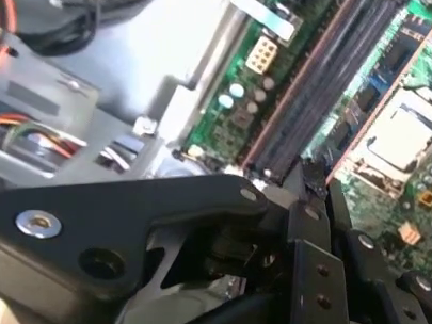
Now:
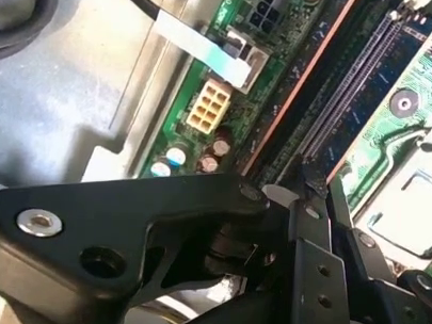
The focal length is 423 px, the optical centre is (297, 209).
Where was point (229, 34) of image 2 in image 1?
[278, 6]
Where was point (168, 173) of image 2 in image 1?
[229, 105]
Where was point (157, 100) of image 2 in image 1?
[222, 54]
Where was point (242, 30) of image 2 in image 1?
[286, 4]
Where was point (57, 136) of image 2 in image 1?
[148, 81]
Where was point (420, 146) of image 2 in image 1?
[402, 87]
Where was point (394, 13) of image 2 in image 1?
out of view
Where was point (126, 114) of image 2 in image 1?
[198, 65]
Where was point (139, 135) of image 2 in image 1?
[207, 79]
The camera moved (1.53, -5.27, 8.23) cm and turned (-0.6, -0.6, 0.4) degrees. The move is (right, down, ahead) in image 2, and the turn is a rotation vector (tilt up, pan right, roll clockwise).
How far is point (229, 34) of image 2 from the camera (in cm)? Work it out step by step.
Match in image 1: (278, 6)
Lens distortion: small
Without the rotation = (278, 6) rotated by (0.6, 0.6, -0.4) degrees = (281, 1)
Disparity in x = 281 − 229 = 52 px
Pixels from centre = 281 − 297 = -16 px
Depth = (focal length × move right − pixels from centre × move ahead) ÷ disparity = (423 × 1.53 − (-16) × 8.23) ÷ 52 = (647.19 − (-131.68)) ÷ 52 = 778.87 ÷ 52 = 15.0 cm
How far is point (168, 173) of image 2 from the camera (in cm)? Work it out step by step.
Match in image 1: (229, 105)
Lens distortion: small
Without the rotation = (229, 105) rotated by (0.6, 0.6, -0.4) degrees = (233, 101)
Disparity in y = 101 − 173 = -72 px
Pixels from centre = 101 − 209 = -108 px
Depth = (focal length × move down − pixels from centre × move ahead) ÷ disparity = (423 × (-5.27) − (-108) × 8.23) ÷ (-72) = (-2229.21 − (-888.84)) ÷ (-72) = -1340.37 ÷ (-72) = 18.6 cm
